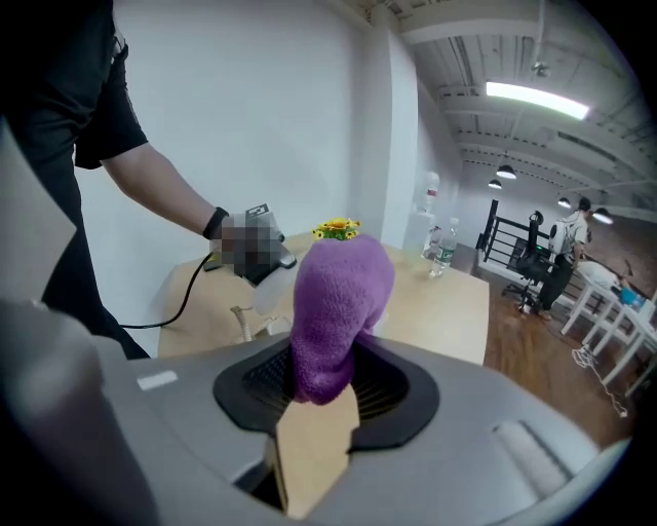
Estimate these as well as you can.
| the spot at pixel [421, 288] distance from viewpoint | 49 centimeters |
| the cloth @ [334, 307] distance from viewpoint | 9 centimeters |
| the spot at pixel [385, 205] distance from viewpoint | 114 centimeters |
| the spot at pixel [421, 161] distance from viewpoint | 215 centimeters |
